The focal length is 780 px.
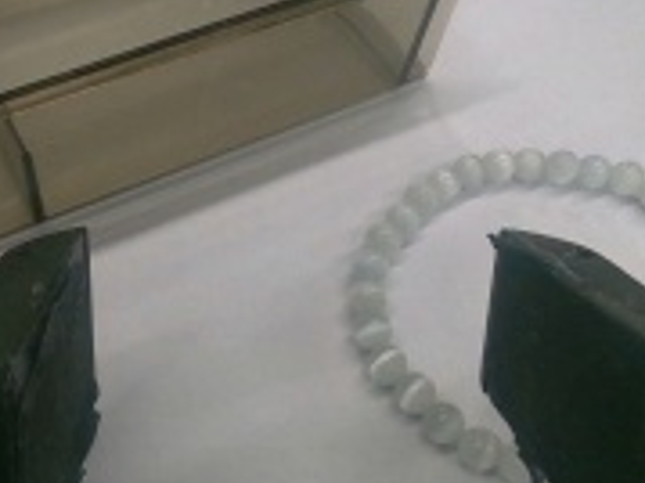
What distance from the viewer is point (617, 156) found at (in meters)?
0.153

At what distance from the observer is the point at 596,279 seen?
0.279 feet

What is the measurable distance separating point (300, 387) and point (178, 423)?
1.9 centimetres

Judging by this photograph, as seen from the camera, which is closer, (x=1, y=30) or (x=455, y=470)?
(x=455, y=470)

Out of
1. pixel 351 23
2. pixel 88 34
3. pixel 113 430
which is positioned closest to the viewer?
pixel 113 430

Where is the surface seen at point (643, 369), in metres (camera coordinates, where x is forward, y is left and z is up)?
(0.073, -0.028, -0.011)

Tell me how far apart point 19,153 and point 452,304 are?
0.070 metres

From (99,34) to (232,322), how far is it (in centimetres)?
6.9

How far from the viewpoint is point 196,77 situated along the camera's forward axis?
116 millimetres

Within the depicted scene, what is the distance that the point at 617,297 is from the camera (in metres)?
0.081

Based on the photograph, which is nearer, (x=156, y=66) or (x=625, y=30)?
(x=156, y=66)

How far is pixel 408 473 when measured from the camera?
110mm

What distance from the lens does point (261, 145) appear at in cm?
14.1

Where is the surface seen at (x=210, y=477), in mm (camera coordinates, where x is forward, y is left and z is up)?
(105, 15, -32)

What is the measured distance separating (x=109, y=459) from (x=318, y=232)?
0.167ft

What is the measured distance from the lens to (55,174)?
115 mm

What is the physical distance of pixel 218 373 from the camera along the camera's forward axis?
0.114 m

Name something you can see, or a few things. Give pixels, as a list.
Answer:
- bracelet (535,171)
